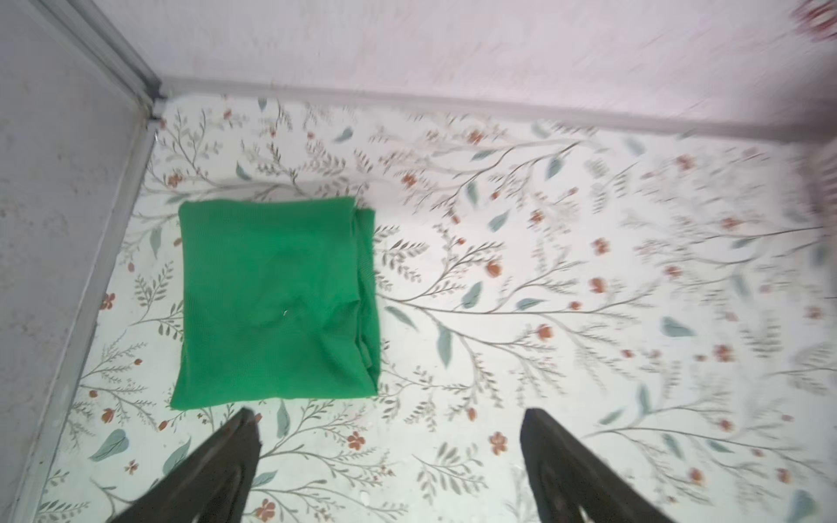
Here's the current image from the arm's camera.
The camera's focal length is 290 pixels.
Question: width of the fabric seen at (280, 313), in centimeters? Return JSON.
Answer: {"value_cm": 17.1}

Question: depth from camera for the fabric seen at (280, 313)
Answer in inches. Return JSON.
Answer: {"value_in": 10.3}

